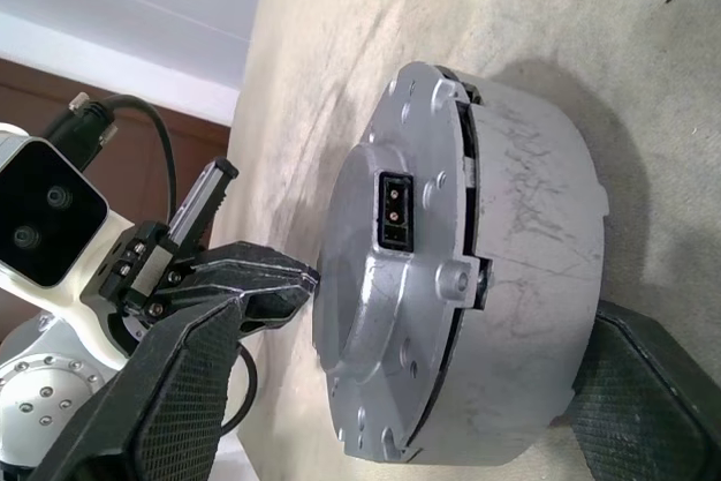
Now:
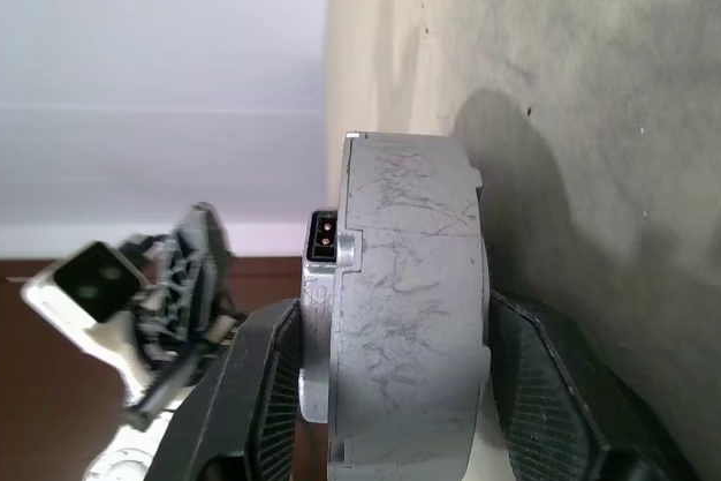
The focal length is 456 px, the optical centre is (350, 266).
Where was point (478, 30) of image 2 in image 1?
out of view
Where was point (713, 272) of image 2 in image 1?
out of view
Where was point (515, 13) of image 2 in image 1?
out of view
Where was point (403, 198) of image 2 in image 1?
moved
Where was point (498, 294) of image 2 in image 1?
on the gripper
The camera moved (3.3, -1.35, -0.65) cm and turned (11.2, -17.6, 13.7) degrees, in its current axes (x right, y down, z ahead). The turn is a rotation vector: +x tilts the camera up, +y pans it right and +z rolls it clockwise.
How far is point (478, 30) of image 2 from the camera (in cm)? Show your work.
Match in image 1: out of view, so can't triangulate
Depth ≈ 12.7 cm
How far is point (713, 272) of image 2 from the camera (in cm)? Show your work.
Match in image 1: out of view, so can't triangulate
Depth ≈ 6.2 cm
